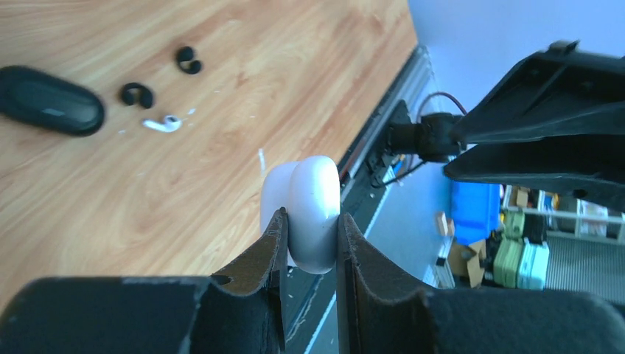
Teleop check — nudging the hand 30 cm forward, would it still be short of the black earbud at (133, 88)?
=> nope
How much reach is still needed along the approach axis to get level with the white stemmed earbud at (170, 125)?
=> Approx. 14.6 cm.
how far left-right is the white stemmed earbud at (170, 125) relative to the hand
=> Probably 13.8 cm to the left.
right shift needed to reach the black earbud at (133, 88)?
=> nope
